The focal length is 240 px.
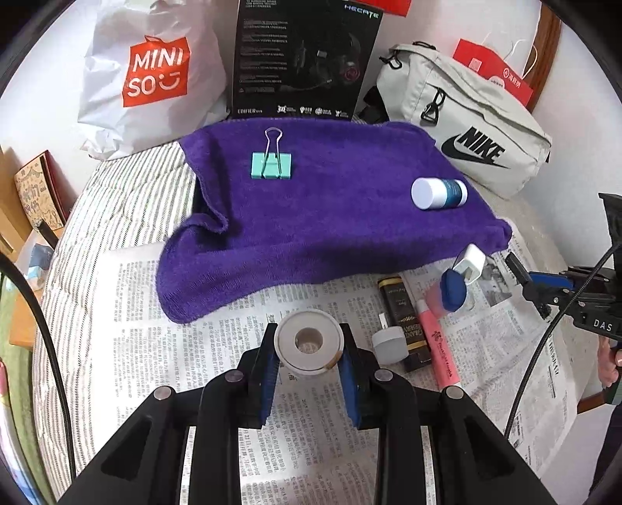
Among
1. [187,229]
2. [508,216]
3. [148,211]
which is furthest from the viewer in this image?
[508,216]

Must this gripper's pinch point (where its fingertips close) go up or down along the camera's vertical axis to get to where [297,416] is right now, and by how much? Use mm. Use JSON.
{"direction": "down", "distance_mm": 57}

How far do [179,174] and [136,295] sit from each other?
6.23 inches

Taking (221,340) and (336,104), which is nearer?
(221,340)

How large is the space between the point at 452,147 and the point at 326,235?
307 millimetres

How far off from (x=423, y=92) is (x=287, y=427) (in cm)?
45.3

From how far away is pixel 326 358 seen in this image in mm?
94

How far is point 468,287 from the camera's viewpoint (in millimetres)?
208

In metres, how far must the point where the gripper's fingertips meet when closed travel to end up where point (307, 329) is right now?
0.03

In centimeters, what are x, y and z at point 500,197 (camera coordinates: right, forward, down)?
(38.8, 34.8, -14.7)

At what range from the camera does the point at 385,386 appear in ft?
0.23

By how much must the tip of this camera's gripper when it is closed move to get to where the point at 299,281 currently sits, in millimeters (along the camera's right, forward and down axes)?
(-6, 48, -26)

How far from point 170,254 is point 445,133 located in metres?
0.41

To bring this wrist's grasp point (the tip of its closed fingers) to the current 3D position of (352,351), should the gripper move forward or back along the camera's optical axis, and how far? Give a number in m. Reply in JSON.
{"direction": "back", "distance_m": 0.037}

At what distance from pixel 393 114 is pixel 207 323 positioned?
0.44 metres

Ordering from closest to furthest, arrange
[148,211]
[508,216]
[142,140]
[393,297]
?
1. [393,297]
2. [148,211]
3. [142,140]
4. [508,216]

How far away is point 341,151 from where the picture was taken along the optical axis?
0.948 ft

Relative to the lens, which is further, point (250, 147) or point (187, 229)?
point (250, 147)

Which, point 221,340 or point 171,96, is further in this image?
point 171,96

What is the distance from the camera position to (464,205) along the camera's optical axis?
26.6 cm

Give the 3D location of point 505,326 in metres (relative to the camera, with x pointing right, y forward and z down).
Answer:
(0.214, 0.186, 0.060)

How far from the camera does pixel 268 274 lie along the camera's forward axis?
162mm

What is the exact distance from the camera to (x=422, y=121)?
0.30 metres

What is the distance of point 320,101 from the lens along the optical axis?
12.80 inches

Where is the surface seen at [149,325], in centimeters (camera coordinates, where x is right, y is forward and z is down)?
(-11.5, 14.3, 4.1)

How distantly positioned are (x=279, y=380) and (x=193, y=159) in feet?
0.68

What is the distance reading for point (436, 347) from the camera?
0.509ft
